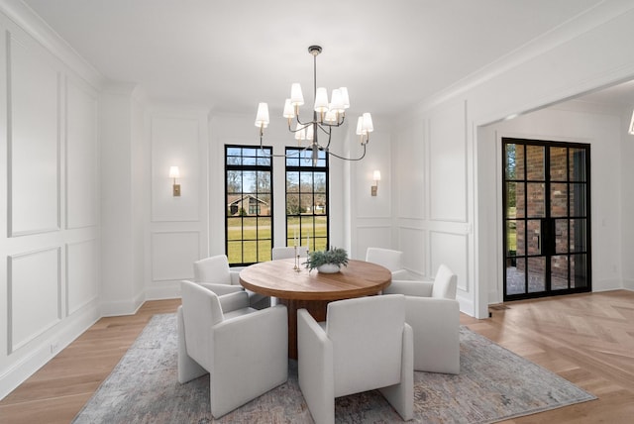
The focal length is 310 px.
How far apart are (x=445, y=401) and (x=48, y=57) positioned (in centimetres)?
424

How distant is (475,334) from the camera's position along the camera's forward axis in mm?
3246

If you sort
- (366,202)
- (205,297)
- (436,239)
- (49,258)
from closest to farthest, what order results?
(205,297) < (49,258) < (436,239) < (366,202)

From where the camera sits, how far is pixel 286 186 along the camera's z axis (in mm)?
5320

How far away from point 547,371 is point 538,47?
281 cm

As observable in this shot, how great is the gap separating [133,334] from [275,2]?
11.2ft

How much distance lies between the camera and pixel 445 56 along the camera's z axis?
10.3ft

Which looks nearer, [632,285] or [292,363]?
[292,363]

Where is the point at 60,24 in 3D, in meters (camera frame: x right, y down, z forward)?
(-2.10, -1.54, 2.58)

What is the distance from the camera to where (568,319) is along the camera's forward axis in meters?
3.64

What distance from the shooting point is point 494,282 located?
4.26m

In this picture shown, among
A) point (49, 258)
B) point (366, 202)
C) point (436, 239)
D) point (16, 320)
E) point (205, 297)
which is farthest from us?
point (366, 202)

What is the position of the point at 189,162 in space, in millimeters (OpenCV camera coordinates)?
(-1866, -719, 4605)

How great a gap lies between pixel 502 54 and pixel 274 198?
357cm

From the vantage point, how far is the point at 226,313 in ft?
8.35

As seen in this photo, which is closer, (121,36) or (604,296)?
(121,36)

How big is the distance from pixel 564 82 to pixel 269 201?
399 centimetres

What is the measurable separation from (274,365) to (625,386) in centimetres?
257

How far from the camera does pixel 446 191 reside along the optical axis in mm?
4242

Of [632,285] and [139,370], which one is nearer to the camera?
[139,370]

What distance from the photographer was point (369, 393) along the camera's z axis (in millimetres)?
2215

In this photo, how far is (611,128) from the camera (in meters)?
4.89

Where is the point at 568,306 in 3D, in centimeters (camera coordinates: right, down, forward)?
(328, 123, 410)
